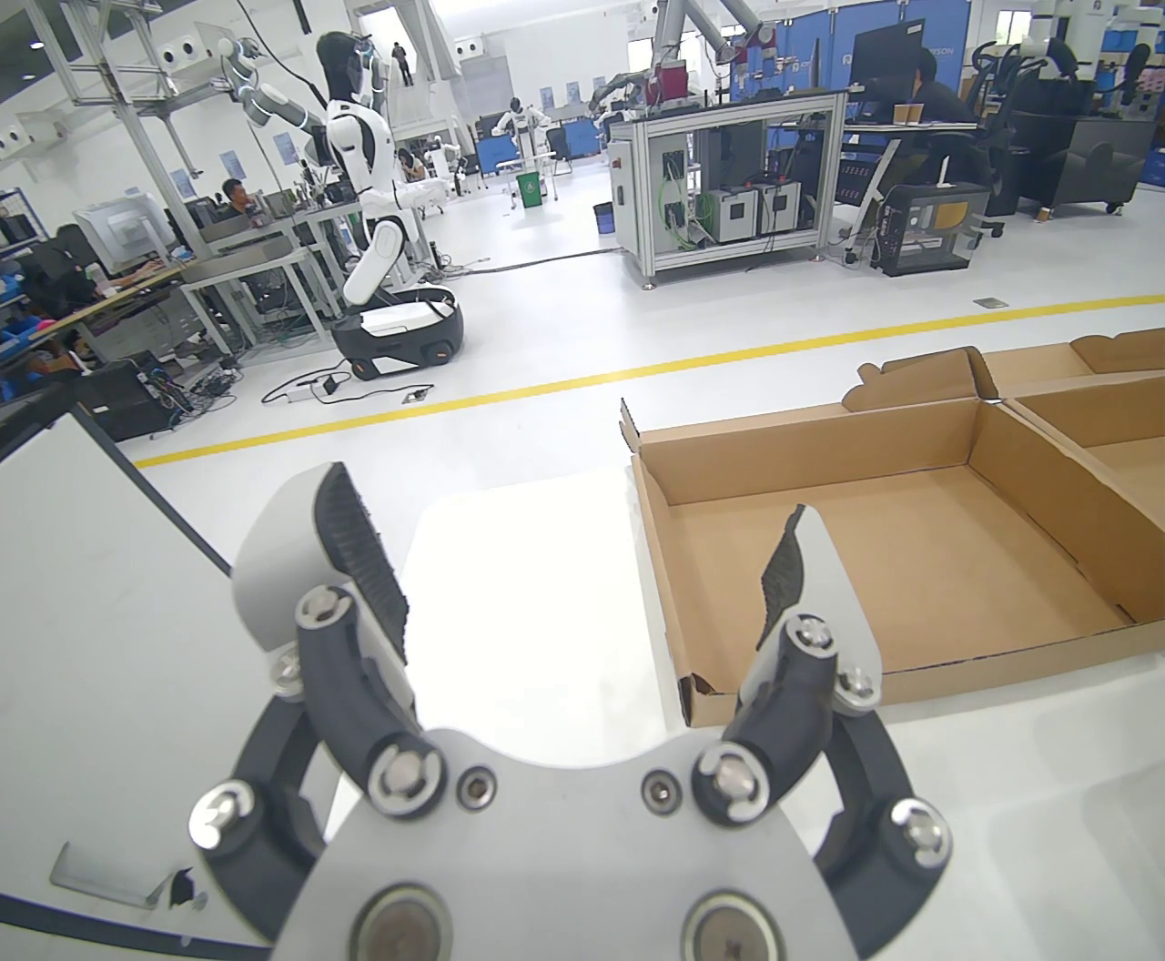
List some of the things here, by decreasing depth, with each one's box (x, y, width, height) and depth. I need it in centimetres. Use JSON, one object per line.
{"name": "blue partition panel", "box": [477, 136, 42, 38], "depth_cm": 597.3}
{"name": "black office chair", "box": [547, 126, 25, 50], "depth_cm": 569.9}
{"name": "white humanoid robot", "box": [424, 135, 38, 61], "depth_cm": 564.8}
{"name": "white humanoid robot", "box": [492, 96, 59, 73], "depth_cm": 552.9}
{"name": "green trash bin", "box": [516, 172, 26, 36], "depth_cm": 550.5}
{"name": "blue trash bin", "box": [593, 202, 22, 33], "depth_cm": 405.8}
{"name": "black computer monitor", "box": [185, 197, 34, 31], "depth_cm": 332.7}
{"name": "white power strip", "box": [286, 374, 53, 29], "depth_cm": 259.2}
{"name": "blue partition panel", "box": [779, 11, 51, 79], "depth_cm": 239.3}
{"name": "white humanoid robot", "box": [219, 32, 243, 347], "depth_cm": 230.3}
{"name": "black office chair", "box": [914, 66, 124, 172], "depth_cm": 218.8}
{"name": "black computer monitor", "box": [850, 19, 75, 85], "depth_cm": 209.7}
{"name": "open cardboard box", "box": [623, 398, 542, 328], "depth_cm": 32.4}

